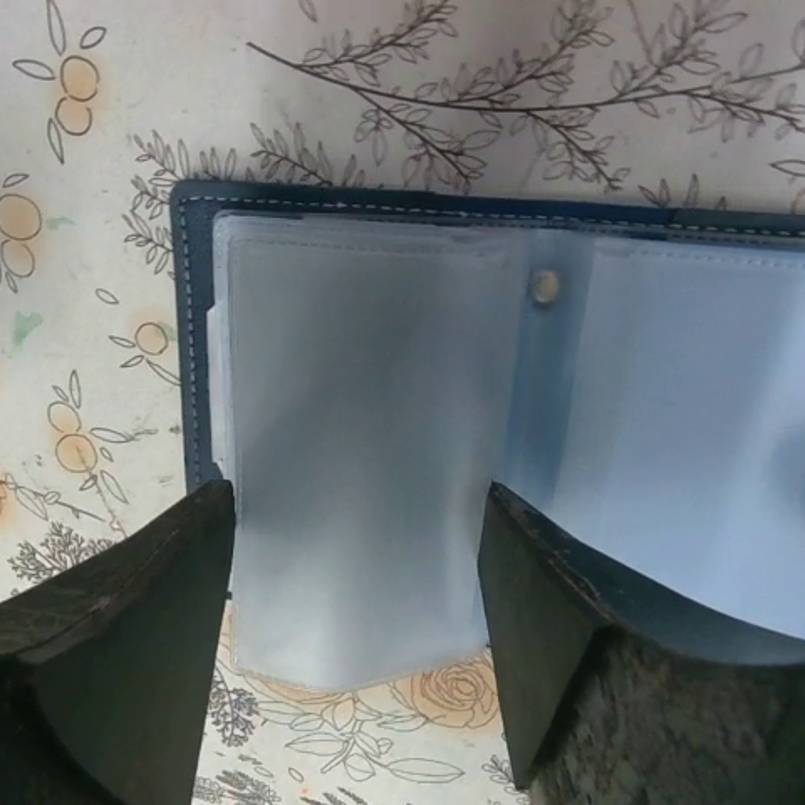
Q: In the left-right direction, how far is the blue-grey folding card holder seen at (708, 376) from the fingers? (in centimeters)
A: Roughly 6.7 centimeters right for the blue-grey folding card holder seen at (708, 376).
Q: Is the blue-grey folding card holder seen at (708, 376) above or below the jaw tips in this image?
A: The blue-grey folding card holder seen at (708, 376) appears above the jaw tips in the image.
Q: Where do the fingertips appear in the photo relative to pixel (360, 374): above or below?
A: The fingertips appear below pixel (360, 374) in the photo.
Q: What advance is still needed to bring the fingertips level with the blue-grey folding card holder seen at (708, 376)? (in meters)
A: The blue-grey folding card holder seen at (708, 376): 0.010 meters.
